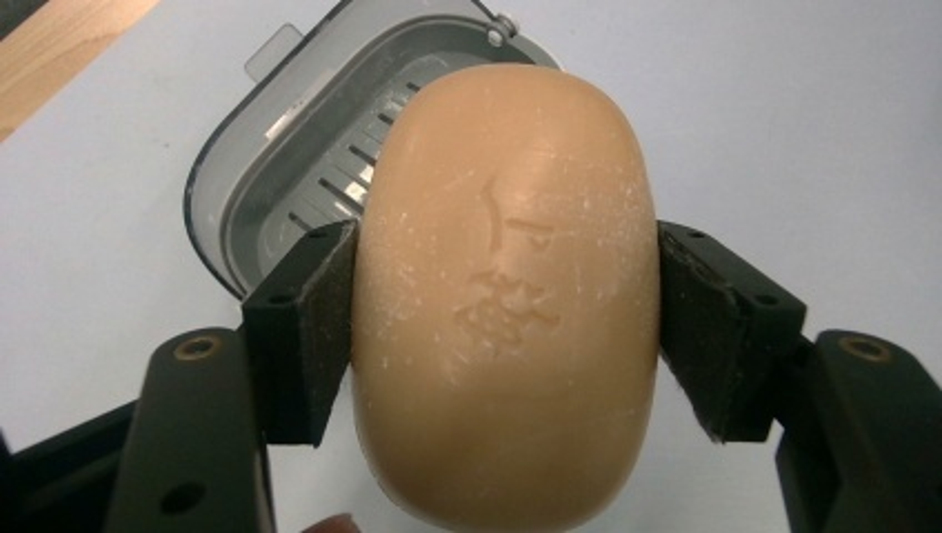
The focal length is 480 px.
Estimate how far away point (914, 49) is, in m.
0.216
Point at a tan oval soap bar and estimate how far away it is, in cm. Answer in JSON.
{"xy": [505, 283], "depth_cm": 7.4}
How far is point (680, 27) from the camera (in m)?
0.217
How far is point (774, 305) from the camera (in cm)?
7.1
